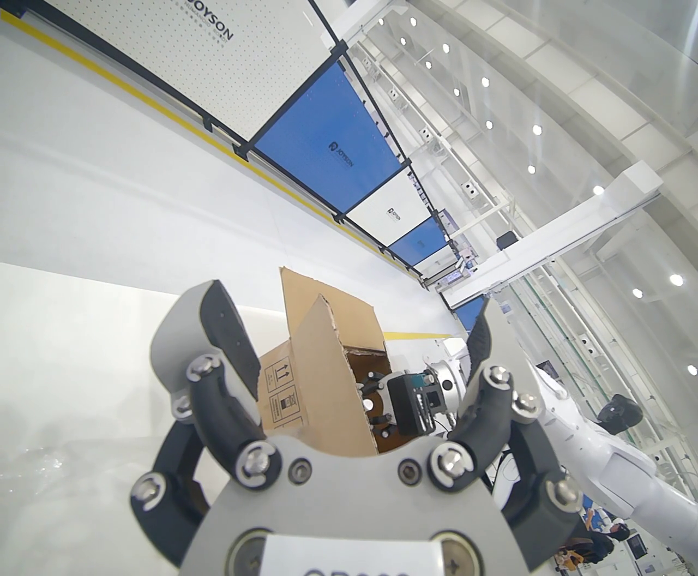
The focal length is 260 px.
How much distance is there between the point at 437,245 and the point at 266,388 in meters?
4.999

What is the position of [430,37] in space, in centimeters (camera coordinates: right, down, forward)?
(216.9, -740.8, 723.9)

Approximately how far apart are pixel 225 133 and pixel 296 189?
0.833 meters

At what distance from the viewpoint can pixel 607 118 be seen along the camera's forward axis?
511.8 centimetres

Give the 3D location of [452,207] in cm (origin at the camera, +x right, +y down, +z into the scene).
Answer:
(269.3, -228.2, 727.4)

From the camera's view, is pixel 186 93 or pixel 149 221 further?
pixel 186 93

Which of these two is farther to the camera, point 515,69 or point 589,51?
point 515,69

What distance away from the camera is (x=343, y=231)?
10.851 ft

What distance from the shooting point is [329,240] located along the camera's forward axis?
2.766m

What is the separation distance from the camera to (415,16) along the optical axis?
713.4 centimetres

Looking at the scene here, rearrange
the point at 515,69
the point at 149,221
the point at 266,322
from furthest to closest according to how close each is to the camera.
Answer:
the point at 515,69, the point at 149,221, the point at 266,322

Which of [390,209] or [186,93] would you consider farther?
[390,209]

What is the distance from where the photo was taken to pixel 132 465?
0.270m

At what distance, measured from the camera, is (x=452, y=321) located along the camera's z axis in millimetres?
6482

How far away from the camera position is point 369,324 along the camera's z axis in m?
0.570

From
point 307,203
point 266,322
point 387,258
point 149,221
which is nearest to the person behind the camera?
point 266,322

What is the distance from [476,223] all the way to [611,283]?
4.097m

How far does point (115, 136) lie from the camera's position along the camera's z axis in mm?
1182

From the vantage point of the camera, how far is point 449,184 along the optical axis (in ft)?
23.888

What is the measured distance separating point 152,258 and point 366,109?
2050 millimetres

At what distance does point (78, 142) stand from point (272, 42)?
1.288 m

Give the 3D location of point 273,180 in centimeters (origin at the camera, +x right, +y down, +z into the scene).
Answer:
(-76.7, -99.9, 238.9)

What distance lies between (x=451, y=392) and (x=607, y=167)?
27.959ft
